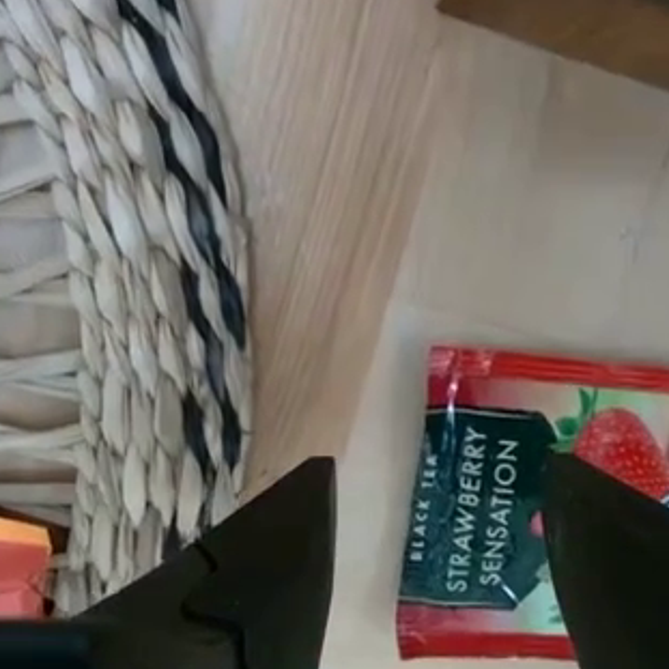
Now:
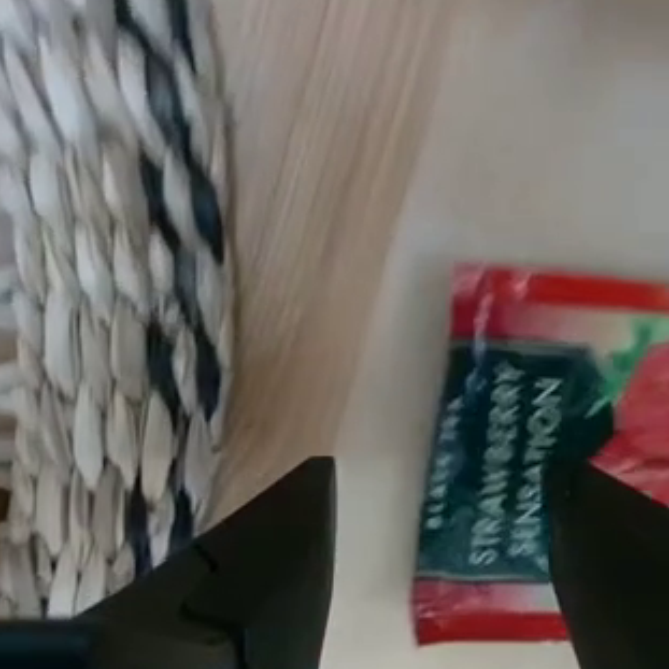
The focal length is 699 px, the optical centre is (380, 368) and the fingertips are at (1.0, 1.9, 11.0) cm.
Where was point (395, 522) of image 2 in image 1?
[382, 558]
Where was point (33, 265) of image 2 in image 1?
[95, 349]
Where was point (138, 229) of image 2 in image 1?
[178, 322]
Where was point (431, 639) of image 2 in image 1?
[414, 654]
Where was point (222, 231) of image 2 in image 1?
[244, 323]
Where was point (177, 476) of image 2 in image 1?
[205, 517]
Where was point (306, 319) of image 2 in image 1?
[310, 393]
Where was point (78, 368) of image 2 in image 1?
[128, 430]
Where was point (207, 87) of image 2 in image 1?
[234, 212]
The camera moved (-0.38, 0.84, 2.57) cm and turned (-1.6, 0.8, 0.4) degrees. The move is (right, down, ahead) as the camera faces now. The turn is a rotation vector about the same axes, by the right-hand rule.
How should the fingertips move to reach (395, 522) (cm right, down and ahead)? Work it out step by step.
Same point in image 1: (382, 558)
Lens distortion: small
Corrected for the turn = (382, 558) rotated by (1.6, -0.8, -0.4) degrees = (374, 537)
Shift in x = 374 - 395 = -21 px
Pixels from centre = 374 - 380 = -6 px
Depth = (focal length × move right - pixels from centre × move ahead) / shift = (699 × (-0.38) - (-6) × 2.57) / (-21) = (-265.62 - (-15.42)) / (-21) = -250.2 / (-21) = 11.9 cm
Right of the camera = (x - centre x) × depth / focal length = (395 - 380) × 11.9 / 699 = 0.3 cm
Down from the camera = (y - centre y) × depth / focal length = (522 - 368) × 11.9 / 699 = 2.6 cm
From the fingertips = (right, down, depth) - fingertips = (0.3, 2.6, 11.9) - (1.0, 1.9, 11.0) = (-0.7, 0.7, 0.9) cm
Between the fingers? maybe
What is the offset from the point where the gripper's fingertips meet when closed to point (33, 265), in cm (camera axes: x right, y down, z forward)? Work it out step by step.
Same point in image 1: (95, 349)
Lens distortion: small
Corrected for the turn = (95, 349) rotated by (1.6, -0.8, -0.4) degrees = (83, 331)
Shift in y = 331 - 265 = 66 px
Pixels from centre = 331 - 368 = -37 px
Depth = (focal length × move down - pixels from centre × move ahead) / shift = (699 × 0.84 - (-37) × 2.57) / 66 = (587.16 - (-95.09)) / 66 = 682.25 / 66 = 10.3 cm
Right of the camera = (x - centre x) × depth / focal length = (33 - 380) × 10.3 / 699 = -5.1 cm
Down from the camera = (y - centre y) × depth / focal length = (265 - 368) × 10.3 / 699 = -1.5 cm
From the fingertips = (right, down, depth) - fingertips = (-5.1, -1.5, 10.3) - (1.0, 1.9, 11.0) = (-6.1, -3.4, -0.7) cm
Between the fingers? no
